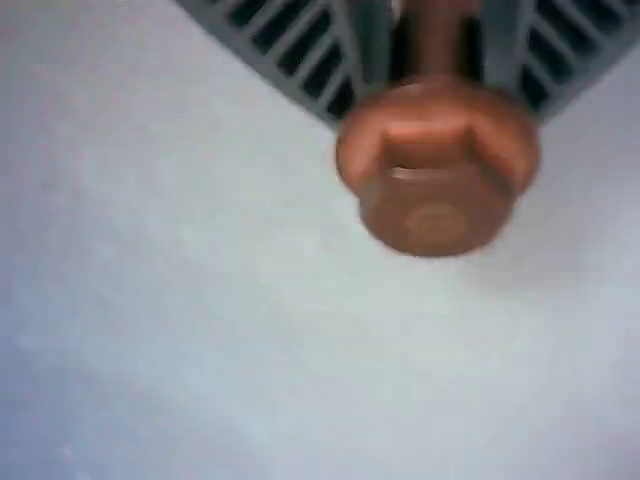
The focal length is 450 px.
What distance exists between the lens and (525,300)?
0.533 feet

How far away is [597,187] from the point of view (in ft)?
0.472

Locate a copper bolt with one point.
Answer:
[435, 170]

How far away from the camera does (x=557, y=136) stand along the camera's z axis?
0.140 m

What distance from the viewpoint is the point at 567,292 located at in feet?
0.526

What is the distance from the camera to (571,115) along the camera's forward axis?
13.6 cm

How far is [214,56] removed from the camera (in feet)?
0.443

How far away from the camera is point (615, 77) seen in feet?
0.430
